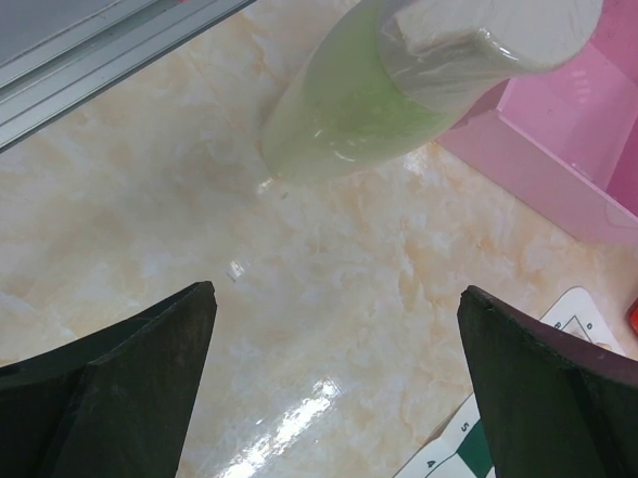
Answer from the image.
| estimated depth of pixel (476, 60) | 0.108 m |
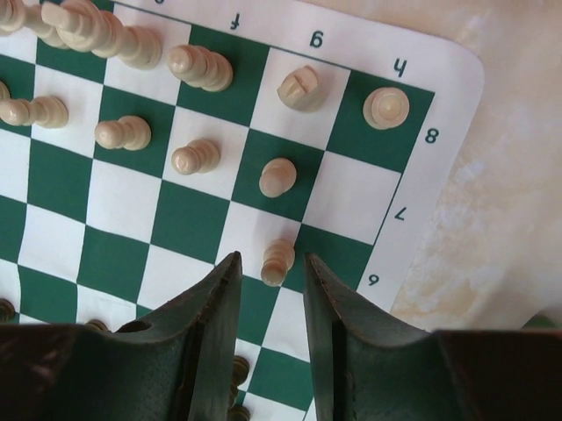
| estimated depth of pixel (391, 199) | 0.161 m |
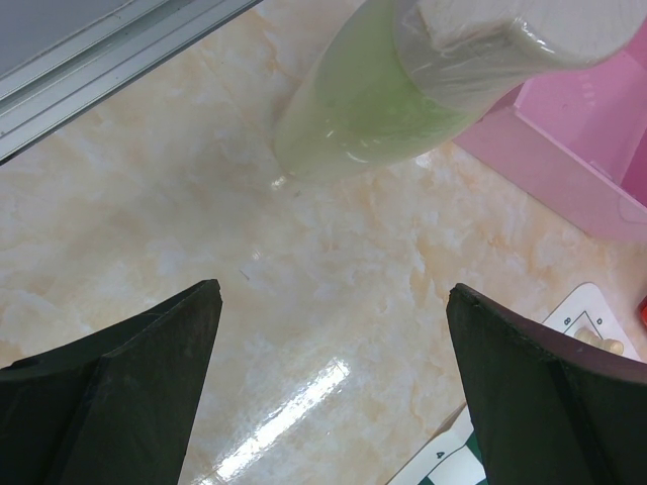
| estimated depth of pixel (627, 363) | 0.077 m |
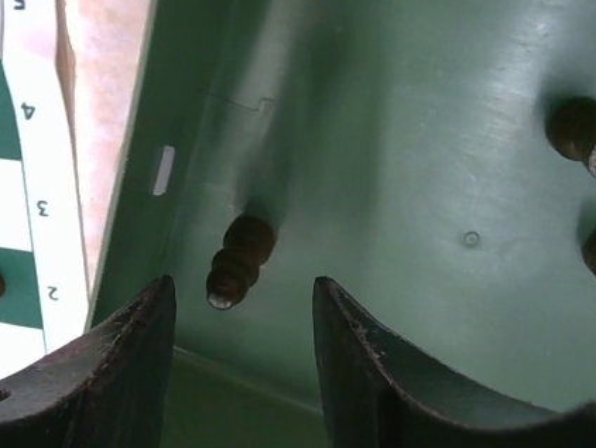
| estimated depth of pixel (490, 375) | 0.203 m |
